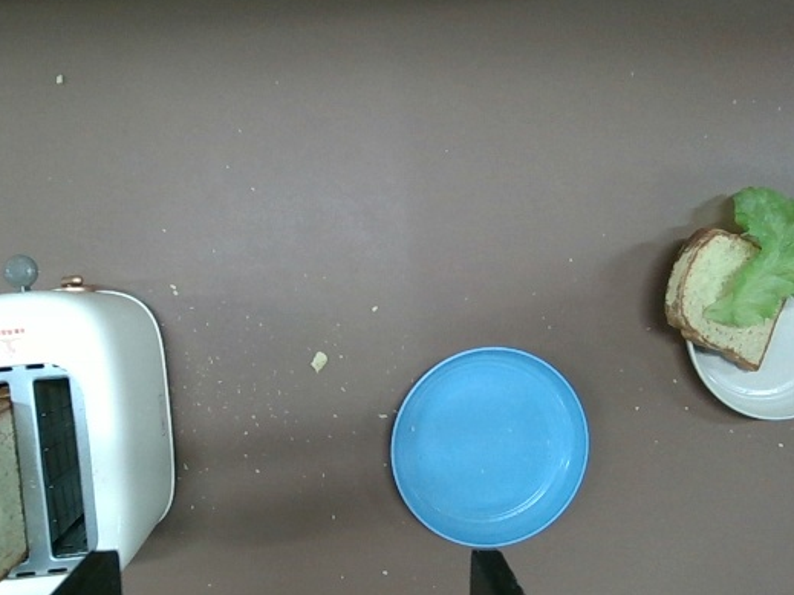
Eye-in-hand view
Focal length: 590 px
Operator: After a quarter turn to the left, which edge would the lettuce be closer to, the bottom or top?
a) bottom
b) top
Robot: b
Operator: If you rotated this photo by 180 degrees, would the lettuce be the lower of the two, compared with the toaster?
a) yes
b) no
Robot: a
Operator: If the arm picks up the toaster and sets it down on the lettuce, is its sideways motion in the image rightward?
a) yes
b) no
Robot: a
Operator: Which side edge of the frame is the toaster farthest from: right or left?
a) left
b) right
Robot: b
